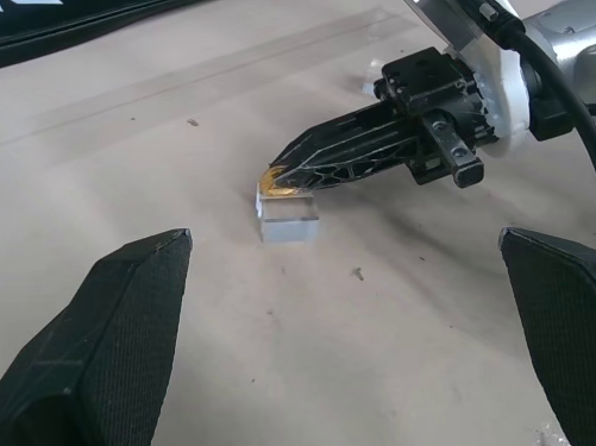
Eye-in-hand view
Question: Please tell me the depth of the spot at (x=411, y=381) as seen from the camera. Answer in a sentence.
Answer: The spot at (x=411, y=381) lies at roughly 20.5 centimetres from the camera.

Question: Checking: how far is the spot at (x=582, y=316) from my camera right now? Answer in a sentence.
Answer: The spot at (x=582, y=316) appears at a camera distance of 7.2 centimetres.

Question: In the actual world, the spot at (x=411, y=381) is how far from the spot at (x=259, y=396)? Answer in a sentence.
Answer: The distance separating the spot at (x=411, y=381) and the spot at (x=259, y=396) is roughly 6.6 centimetres.

